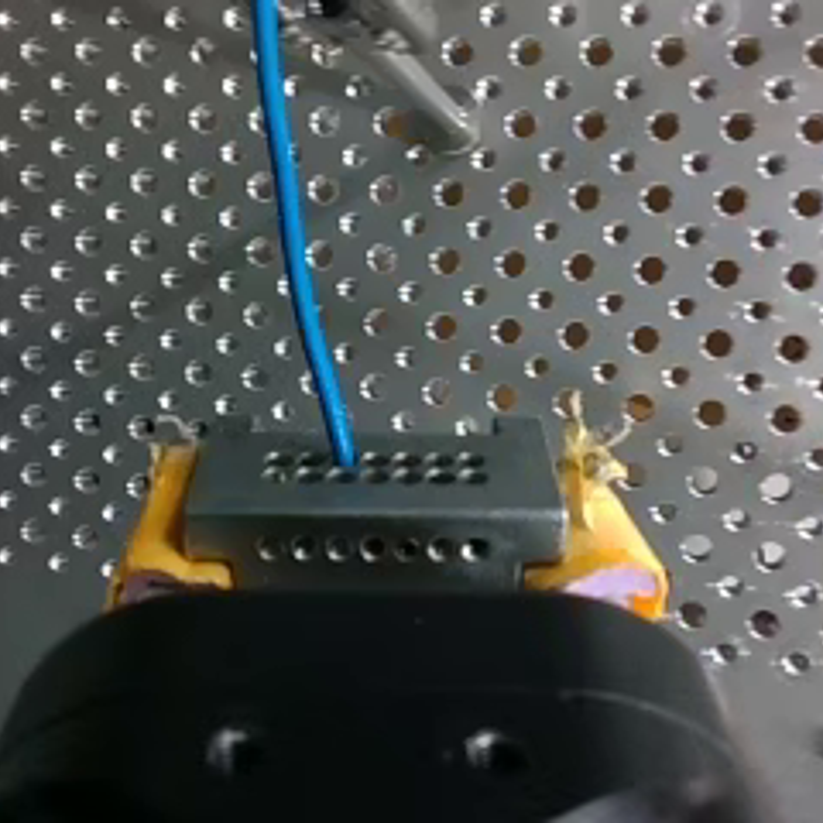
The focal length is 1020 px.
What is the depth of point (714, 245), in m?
0.291
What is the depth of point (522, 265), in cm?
30.8
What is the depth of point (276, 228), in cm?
32.3
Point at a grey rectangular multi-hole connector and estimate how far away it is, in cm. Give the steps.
Position in the image: (440, 516)
Endpoints: (190, 504), (560, 504)
Apparent span = 560 - 190 = 370 px
Physical span ≈ 4.1 cm
Depth = focal length × physical span / apparent span = 1020 × 4.1 / 370 = 11.3 cm
